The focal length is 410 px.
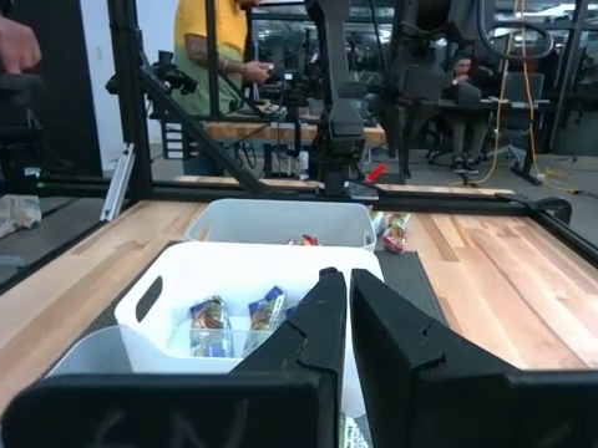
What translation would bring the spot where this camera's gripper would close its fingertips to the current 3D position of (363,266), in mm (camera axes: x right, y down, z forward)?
(44, 21, 268)

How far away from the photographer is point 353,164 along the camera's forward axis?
739 millimetres

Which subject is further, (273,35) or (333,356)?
(273,35)

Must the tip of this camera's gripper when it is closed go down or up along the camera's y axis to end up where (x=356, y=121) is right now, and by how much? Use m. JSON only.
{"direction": "up", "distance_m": 0.197}

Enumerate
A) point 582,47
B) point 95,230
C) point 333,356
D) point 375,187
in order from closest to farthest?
point 333,356
point 95,230
point 375,187
point 582,47

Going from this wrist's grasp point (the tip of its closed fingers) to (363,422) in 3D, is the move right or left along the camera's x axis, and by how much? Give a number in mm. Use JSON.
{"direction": "right", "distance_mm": 31}

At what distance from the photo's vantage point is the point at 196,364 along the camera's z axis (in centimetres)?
27.5

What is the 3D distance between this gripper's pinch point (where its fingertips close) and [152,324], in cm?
27.7

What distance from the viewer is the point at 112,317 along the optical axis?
0.417 metres

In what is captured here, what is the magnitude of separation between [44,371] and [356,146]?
54.6 cm

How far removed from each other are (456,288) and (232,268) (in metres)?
0.270

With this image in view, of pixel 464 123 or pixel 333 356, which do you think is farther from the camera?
pixel 464 123

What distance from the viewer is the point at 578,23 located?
3735 mm

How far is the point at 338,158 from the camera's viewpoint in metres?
0.725

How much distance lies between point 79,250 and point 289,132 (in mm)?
1150

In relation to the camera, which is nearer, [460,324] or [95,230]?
[460,324]

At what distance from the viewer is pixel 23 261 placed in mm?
2032

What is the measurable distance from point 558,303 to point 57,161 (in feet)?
2.927

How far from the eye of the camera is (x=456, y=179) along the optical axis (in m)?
3.915

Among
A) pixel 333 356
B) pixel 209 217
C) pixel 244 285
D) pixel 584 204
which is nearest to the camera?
pixel 333 356

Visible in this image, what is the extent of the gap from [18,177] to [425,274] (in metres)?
0.764

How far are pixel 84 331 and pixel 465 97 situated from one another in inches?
20.71

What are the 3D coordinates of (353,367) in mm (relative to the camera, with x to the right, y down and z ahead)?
(36, 95, 267)

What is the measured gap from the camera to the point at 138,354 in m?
0.279

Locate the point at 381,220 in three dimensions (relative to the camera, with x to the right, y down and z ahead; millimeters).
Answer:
(133, -5, 643)

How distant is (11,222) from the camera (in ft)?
8.892

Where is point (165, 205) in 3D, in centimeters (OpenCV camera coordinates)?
(-24.1, -3.3, 74.6)
